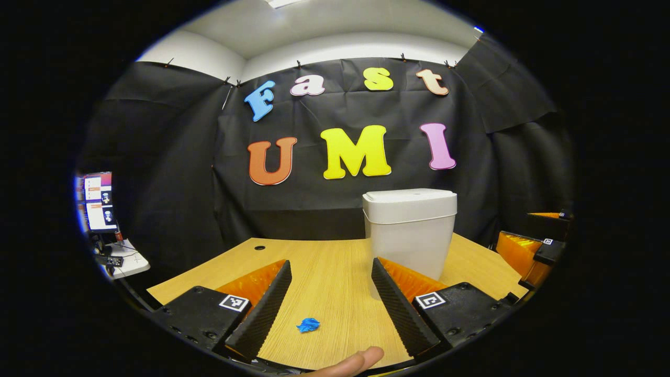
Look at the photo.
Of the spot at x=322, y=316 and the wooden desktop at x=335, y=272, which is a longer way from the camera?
the wooden desktop at x=335, y=272
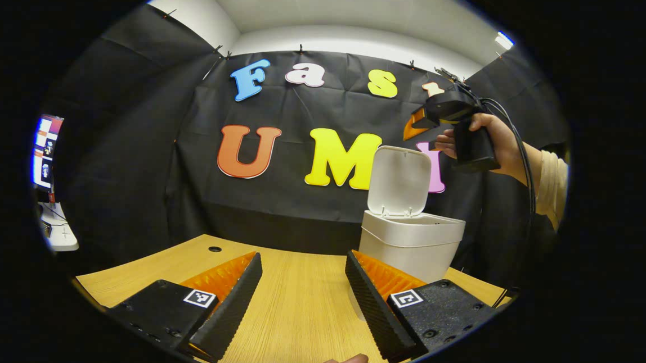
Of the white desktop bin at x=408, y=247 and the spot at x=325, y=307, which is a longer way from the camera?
the spot at x=325, y=307
